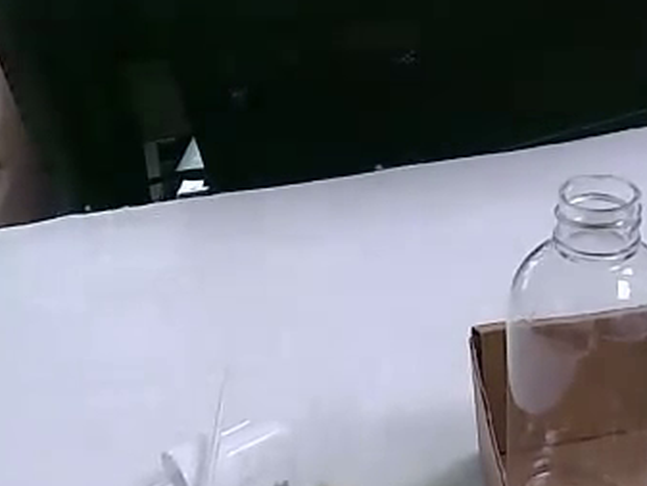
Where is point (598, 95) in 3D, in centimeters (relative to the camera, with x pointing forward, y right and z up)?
(67.1, 21.1, 11.3)

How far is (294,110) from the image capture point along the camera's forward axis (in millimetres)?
691

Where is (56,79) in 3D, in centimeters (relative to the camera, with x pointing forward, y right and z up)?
(178.4, -52.6, 31.9)

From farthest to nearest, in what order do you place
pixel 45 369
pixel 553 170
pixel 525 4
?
1. pixel 525 4
2. pixel 553 170
3. pixel 45 369

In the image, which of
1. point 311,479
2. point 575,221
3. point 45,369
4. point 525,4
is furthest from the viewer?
point 525,4

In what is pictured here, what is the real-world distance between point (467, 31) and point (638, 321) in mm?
457

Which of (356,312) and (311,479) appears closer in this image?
(311,479)

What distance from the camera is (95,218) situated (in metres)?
0.48

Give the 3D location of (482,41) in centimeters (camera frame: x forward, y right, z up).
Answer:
(63.7, 11.5, 14.4)

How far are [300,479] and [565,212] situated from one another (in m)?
0.14

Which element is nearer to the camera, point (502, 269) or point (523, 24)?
point (502, 269)

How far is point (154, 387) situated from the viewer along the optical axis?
35.2cm

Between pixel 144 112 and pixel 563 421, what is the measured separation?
6.050ft

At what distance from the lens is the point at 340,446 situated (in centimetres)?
30.7

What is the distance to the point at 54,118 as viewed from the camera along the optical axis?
1.74 metres

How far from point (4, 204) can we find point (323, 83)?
0.94 m

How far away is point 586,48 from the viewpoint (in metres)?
0.64

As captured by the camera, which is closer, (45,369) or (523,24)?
(45,369)

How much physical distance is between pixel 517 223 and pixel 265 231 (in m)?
0.13

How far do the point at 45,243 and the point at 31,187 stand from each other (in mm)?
1168

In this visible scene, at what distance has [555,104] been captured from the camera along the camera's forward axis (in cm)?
67.6

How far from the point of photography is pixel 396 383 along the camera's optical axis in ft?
1.09

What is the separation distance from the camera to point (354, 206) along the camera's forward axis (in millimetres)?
455
